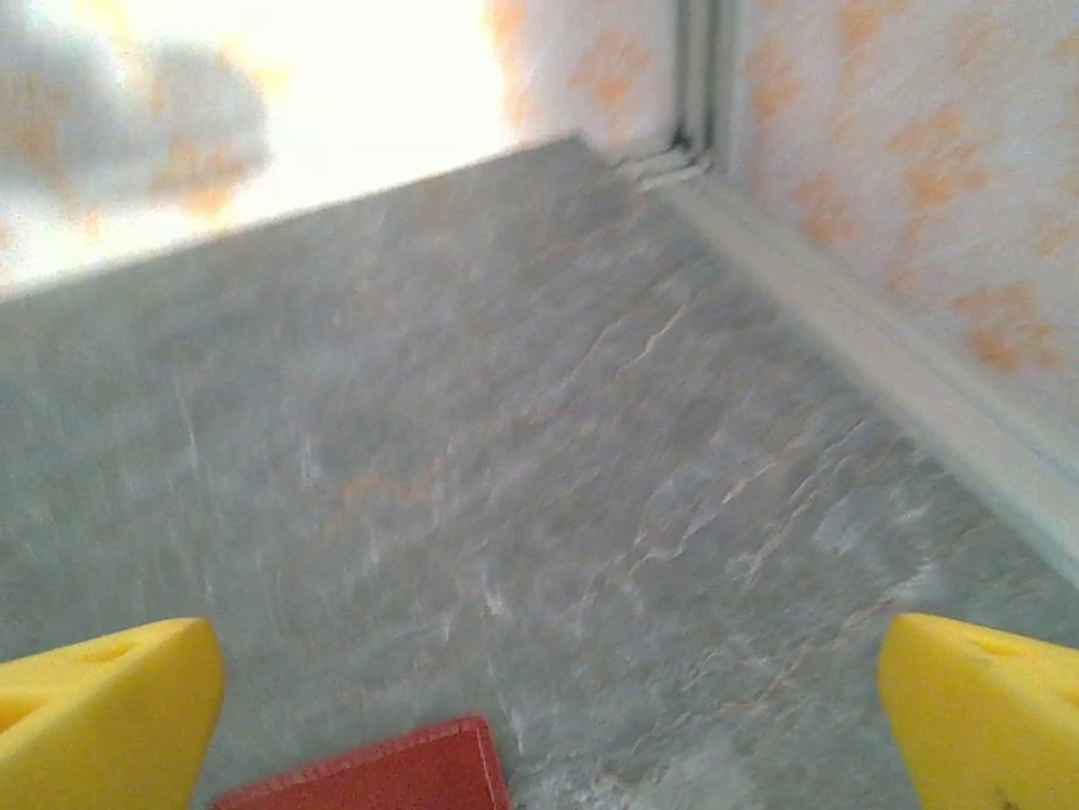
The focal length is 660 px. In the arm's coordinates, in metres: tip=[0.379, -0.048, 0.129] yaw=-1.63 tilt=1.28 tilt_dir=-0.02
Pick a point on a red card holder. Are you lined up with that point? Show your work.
Red card holder: at (380, 773)
Spot straight below the gripper: below the picture
Gap right in the picture: about -0.061 m
Gap up in the picture: about 0.016 m
Picture right, in the arm's axes = (cos(yaw), sin(yaw)) = (cos(-1.63), sin(-1.63)) = (-0.059, -0.998)
Picture up, in the arm's axes = (-sin(yaw), cos(yaw)) = (0.998, -0.059)
Move = gap right * picture right + gap up * picture up = -0.061 * (-0.059, -0.998) + 0.016 * (0.998, -0.059) = (0.020, 0.060) m
Goal = tip + move = (0.379, -0.048) + (0.020, 0.060) = (0.399, 0.012) m
Length of the move = sqrt(0.020^2 + 0.060^2) = 0.063 m
Lined up (within 0.02 m)? 0.063 >= 0.02, so no
